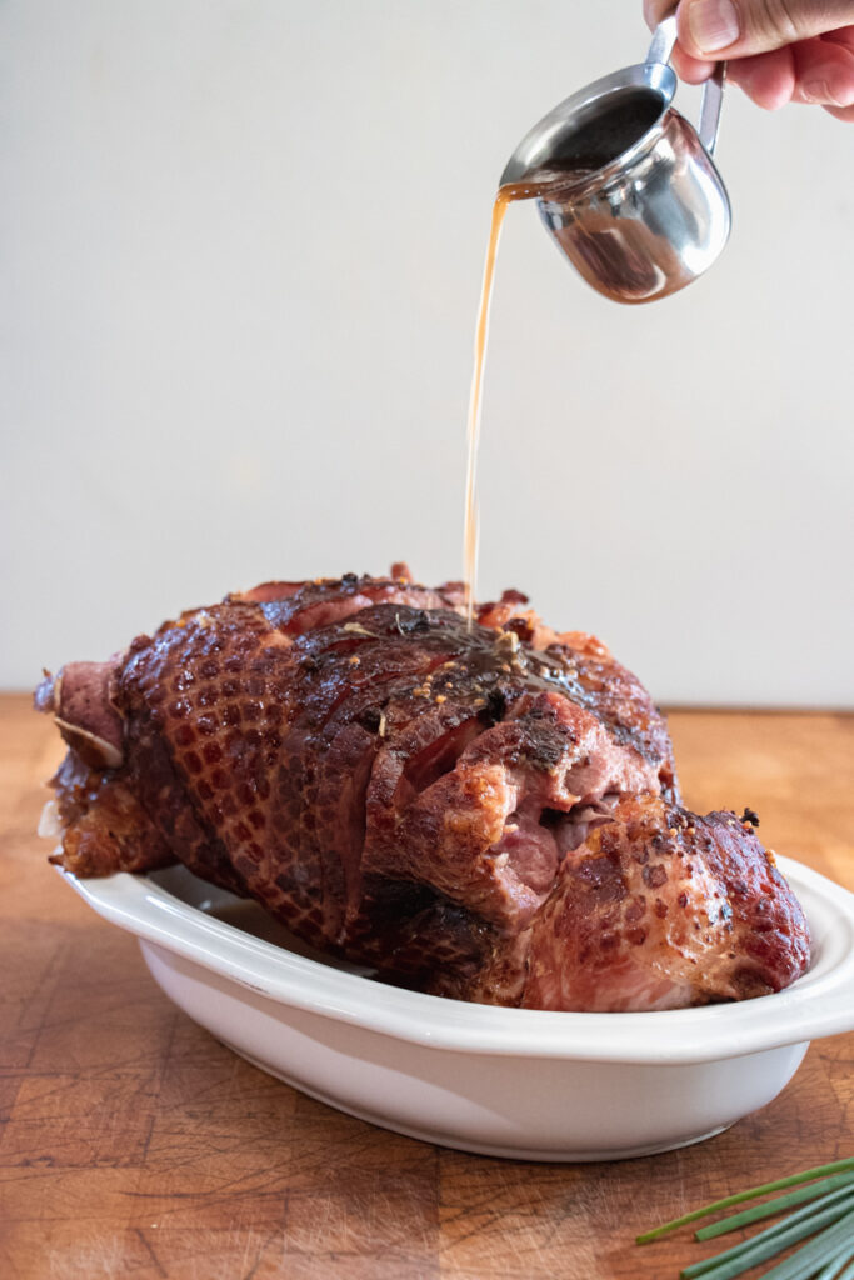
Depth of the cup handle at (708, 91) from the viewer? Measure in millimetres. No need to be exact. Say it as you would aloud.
six hundred seventy-nine millimetres
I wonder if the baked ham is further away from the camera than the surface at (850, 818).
no
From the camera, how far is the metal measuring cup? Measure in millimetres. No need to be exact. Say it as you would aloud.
six hundred twenty-five millimetres
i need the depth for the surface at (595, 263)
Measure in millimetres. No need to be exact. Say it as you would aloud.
six hundred fifty-two millimetres
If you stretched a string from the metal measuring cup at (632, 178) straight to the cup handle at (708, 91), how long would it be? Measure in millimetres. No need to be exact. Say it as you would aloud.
seventy-six millimetres
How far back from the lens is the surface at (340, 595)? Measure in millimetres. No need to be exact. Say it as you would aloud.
six hundred sixty-three millimetres
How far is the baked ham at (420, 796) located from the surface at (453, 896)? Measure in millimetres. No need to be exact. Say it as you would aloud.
thirty-two millimetres
